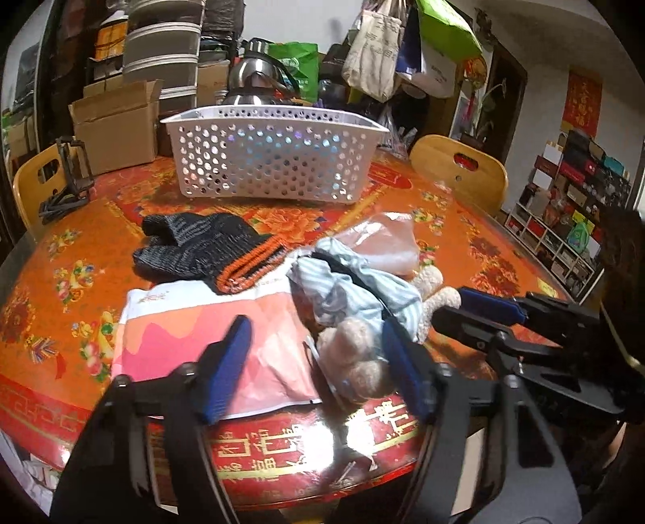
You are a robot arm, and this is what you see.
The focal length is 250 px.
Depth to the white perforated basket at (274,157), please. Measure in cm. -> Roughly 29.1 cm
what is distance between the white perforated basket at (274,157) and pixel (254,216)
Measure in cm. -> Roughly 8.1 cm
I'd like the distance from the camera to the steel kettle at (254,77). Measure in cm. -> Roughly 43.9 cm
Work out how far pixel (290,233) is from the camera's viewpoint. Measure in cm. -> Roughly 29.0 cm
